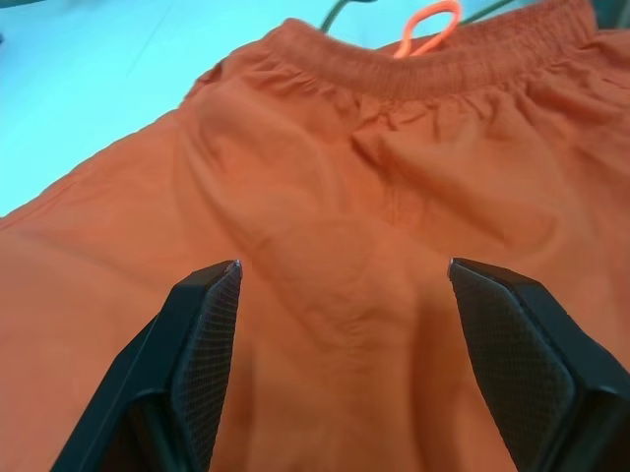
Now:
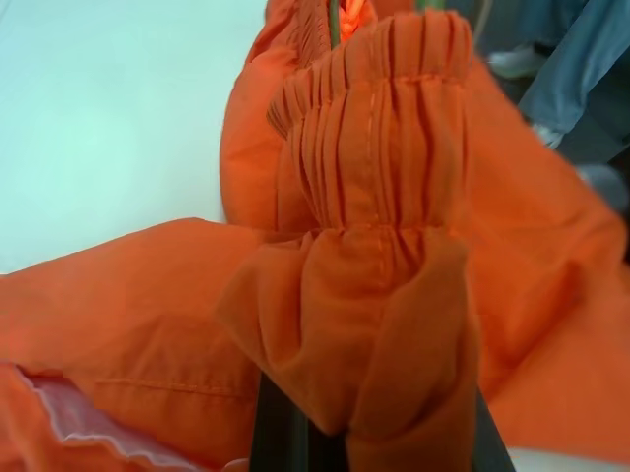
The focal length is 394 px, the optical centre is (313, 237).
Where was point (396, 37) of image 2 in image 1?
moved
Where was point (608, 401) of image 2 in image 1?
out of view
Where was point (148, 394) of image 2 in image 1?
out of view
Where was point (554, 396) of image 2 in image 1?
out of view
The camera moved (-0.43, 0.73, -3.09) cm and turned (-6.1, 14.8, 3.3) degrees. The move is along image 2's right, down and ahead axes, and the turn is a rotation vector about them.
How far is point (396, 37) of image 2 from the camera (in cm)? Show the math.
In image 1: it moved, so can't triangulate
Depth by eye ≈ 6.5 cm
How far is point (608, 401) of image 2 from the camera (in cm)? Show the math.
In image 1: out of view, so can't triangulate
Depth by eye ≈ 14.7 cm
